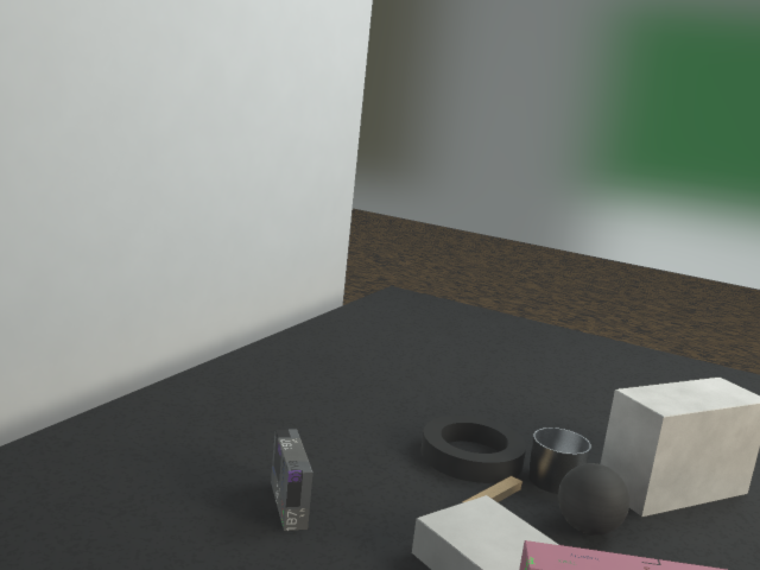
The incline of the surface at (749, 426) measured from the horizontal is 90°.
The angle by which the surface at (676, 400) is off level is 0°.
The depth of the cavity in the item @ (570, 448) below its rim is 4.1 cm.
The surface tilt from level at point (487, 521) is 0°.
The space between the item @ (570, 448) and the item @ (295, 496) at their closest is 25.4 cm.
